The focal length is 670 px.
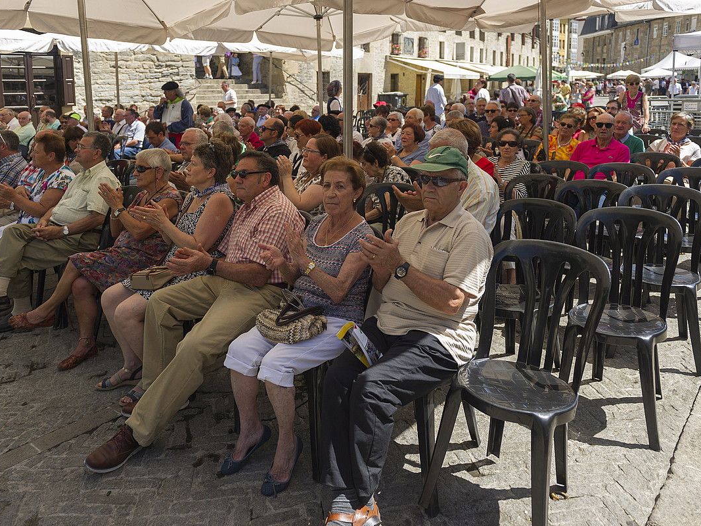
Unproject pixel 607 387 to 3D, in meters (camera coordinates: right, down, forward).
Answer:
(1.47, 0.71, 3.84)

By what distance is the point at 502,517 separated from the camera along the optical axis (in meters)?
2.71

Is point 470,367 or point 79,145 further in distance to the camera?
point 79,145

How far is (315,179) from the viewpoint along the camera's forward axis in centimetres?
477

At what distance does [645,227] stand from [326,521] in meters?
2.36

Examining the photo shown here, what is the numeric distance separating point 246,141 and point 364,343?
587 centimetres

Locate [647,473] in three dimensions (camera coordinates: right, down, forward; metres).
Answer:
(1.33, 0.94, 3.00)

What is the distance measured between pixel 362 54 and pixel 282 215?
1028cm

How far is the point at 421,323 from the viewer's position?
9.52 feet

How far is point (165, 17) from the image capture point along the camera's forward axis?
735 centimetres

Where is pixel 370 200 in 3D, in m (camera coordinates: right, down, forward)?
(0.15, -0.44, 4.78)

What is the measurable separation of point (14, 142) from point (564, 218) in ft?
16.9

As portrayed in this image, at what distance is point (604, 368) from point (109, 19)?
6.11 m

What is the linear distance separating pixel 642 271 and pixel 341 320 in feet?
6.60

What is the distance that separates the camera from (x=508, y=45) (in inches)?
2291

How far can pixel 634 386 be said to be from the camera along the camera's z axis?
3.85 meters

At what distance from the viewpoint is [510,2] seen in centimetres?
720

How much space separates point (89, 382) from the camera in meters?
4.10

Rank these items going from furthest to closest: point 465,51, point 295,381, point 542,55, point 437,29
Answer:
point 465,51 → point 437,29 → point 542,55 → point 295,381

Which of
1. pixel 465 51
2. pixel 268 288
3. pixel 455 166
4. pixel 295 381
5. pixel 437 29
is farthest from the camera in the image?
pixel 465 51

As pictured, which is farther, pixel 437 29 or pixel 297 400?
pixel 437 29

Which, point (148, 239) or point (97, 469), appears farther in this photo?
point (148, 239)

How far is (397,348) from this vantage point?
9.25ft
